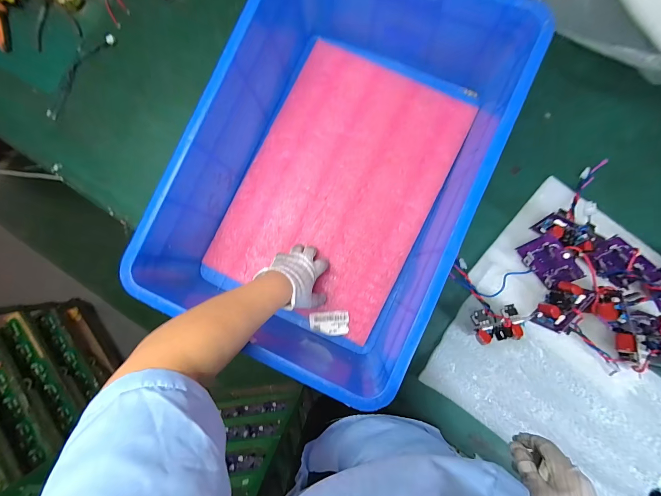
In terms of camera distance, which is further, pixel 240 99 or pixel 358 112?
pixel 358 112

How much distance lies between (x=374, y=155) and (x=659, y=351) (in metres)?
0.582

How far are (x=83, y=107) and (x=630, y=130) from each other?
1170 millimetres

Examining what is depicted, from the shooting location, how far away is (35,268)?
62.00 inches

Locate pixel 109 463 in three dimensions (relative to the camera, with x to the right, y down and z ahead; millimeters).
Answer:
(-130, 127, 178)

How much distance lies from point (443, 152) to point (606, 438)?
601mm

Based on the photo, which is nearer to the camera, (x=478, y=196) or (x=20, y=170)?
(x=478, y=196)

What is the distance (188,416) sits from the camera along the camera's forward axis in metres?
0.221

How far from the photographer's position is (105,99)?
0.683m

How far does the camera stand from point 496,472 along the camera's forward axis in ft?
0.974

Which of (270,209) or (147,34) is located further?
(147,34)

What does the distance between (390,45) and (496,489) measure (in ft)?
2.168

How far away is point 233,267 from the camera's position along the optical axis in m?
0.608

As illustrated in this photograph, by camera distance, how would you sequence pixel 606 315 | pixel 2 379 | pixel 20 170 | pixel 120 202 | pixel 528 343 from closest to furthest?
pixel 606 315 < pixel 528 343 < pixel 120 202 < pixel 2 379 < pixel 20 170

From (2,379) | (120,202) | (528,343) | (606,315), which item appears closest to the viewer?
(606,315)

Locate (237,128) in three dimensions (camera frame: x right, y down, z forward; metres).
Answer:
(-0.164, -0.210, 0.532)

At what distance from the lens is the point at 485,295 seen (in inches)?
22.38

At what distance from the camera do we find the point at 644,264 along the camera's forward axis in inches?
20.84

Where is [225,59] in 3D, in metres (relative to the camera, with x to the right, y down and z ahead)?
(-0.153, -0.274, 0.440)

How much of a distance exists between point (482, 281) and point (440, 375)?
0.643 ft

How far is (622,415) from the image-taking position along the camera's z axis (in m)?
0.545

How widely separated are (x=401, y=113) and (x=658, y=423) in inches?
28.81

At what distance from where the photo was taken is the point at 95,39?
701 mm
